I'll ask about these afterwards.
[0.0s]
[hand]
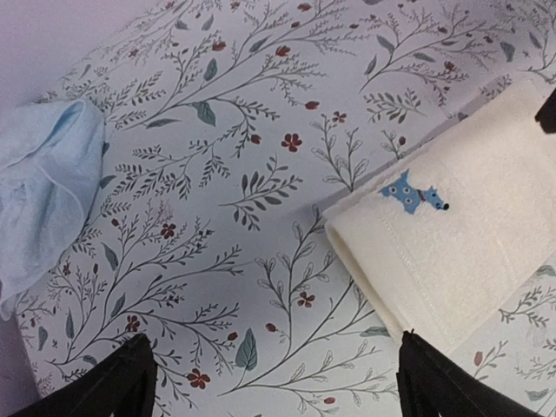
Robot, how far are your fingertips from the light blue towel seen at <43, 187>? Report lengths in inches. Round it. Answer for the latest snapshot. 13 inches
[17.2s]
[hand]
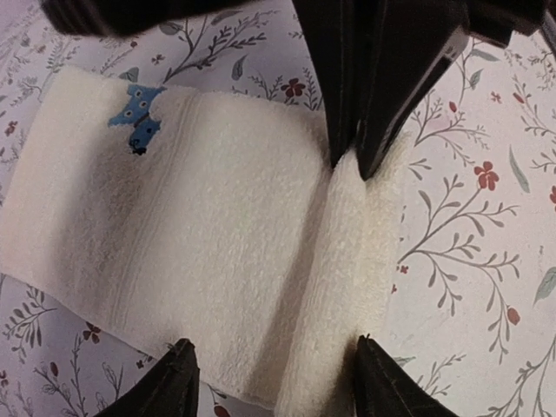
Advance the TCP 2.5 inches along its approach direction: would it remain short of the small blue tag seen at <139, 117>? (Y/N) Y
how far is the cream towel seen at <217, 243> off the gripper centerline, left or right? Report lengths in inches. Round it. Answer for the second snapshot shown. Left 1 inch
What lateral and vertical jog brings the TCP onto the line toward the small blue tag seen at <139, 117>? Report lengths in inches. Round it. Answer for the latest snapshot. Left 3 inches, up 3 inches
